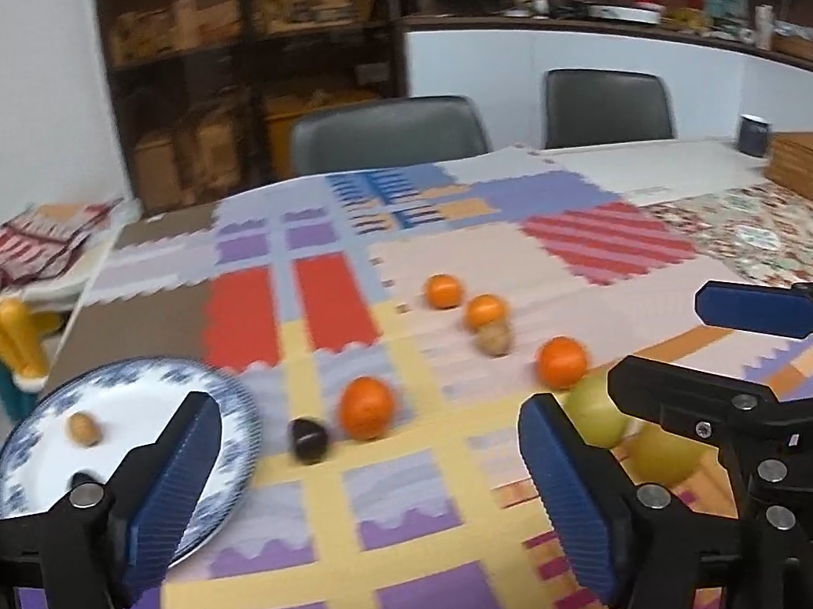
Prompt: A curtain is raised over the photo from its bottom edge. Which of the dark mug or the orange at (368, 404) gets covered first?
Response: the orange

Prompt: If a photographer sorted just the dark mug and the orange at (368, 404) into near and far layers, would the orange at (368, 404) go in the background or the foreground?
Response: the foreground

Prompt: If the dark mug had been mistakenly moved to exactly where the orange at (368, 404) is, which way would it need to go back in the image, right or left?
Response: right

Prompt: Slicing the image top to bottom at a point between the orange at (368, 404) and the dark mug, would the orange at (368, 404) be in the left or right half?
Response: left

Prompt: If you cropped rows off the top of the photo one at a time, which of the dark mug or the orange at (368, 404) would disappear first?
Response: the dark mug

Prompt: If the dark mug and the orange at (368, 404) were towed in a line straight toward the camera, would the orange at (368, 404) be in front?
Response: yes

